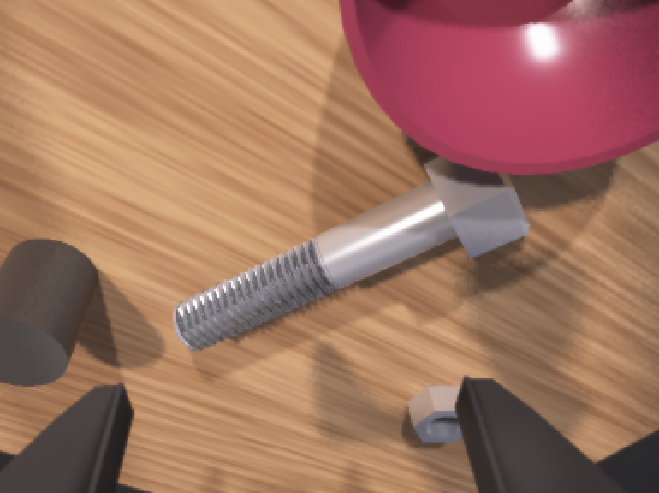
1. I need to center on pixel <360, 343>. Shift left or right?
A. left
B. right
B
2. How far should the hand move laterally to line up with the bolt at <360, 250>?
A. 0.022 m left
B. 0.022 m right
B
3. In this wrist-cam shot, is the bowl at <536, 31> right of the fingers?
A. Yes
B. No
A
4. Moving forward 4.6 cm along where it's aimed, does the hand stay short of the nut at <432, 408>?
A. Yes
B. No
A
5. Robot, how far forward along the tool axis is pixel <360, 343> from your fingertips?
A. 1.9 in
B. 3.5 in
B
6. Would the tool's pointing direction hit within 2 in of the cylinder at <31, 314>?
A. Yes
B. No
B
